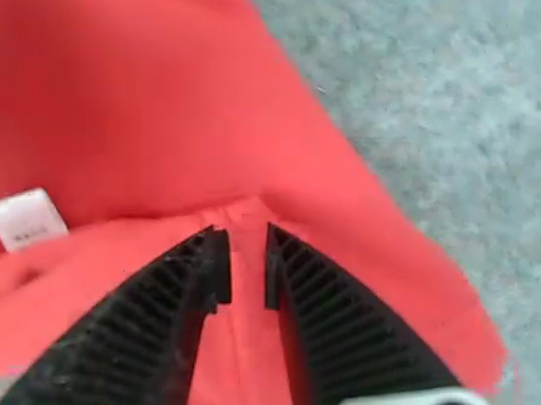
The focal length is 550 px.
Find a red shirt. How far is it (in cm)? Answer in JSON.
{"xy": [112, 102], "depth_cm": 14.8}
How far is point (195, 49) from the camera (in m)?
0.145
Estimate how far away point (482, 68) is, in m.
0.165
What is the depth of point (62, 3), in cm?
13.7
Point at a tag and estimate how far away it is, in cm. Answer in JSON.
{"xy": [27, 220], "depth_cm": 15.7}
